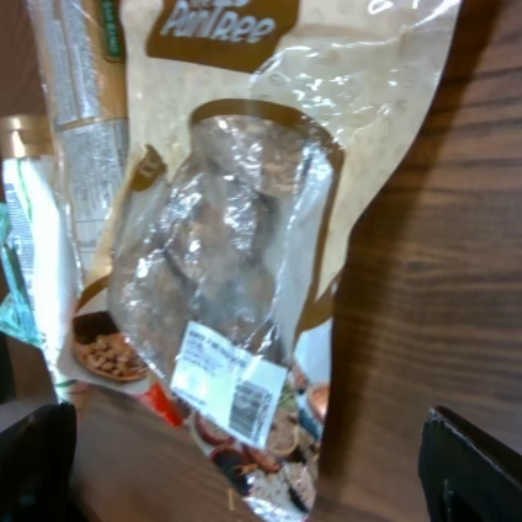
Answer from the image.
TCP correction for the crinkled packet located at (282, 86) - right 0.01 metres, up 0.06 metres
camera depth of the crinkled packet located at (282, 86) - 0.14 metres
